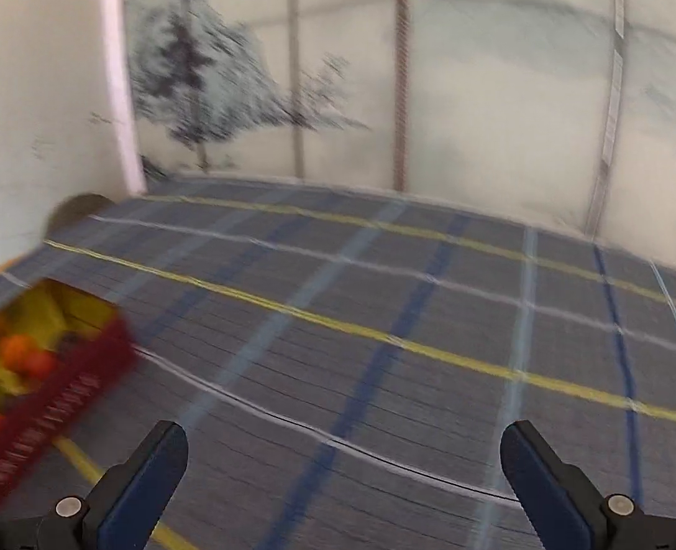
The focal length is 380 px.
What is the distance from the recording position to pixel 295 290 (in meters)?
0.388

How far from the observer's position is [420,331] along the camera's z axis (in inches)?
12.91

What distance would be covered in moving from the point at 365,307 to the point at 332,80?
0.913m

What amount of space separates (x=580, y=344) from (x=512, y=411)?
0.124 meters

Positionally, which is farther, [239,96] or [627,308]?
[239,96]

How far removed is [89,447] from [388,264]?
351mm

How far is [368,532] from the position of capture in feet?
0.573

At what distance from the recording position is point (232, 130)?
136.2cm

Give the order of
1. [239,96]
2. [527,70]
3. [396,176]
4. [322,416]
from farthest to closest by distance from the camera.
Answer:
[239,96], [396,176], [527,70], [322,416]

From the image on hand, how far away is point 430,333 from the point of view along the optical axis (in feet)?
1.068

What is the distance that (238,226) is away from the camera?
540 mm

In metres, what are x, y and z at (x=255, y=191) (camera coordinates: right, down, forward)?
(-0.150, -0.153, 0.675)

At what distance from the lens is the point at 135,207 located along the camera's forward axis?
664 mm

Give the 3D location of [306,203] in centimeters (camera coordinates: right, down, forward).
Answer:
(-5.1, -11.5, 61.0)

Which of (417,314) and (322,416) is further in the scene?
(417,314)

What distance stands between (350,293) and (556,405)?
0.220m

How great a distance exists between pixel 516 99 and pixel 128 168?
1800 millimetres

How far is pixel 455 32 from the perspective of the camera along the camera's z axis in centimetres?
73.9

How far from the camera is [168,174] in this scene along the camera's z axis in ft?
5.398

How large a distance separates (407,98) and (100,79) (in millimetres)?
1596

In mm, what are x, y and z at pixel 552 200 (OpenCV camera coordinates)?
(514, -191, 811)

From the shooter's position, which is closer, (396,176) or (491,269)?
(491,269)

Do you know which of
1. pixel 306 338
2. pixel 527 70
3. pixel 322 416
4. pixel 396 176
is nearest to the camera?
pixel 322 416
